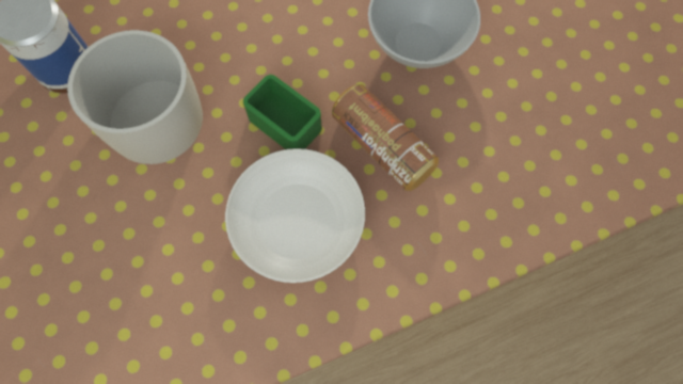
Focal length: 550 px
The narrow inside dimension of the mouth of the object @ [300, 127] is 4.2 cm.
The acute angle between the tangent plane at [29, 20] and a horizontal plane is 0 deg.
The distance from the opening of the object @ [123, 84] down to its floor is 9.2 cm.
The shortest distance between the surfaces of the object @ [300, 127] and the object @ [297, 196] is 0.9 cm.
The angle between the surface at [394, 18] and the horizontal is 49 deg.
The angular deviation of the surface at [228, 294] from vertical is 90 deg.
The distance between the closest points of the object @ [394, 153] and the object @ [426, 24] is 4.6 cm.
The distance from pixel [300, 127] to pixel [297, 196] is 9.0 cm.
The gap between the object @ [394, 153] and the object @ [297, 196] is 3.8 cm.
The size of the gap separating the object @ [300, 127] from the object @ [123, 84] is 5.3 cm.
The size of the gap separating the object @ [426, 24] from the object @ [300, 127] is 10.4 cm.
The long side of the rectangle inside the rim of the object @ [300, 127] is 7.4 cm.
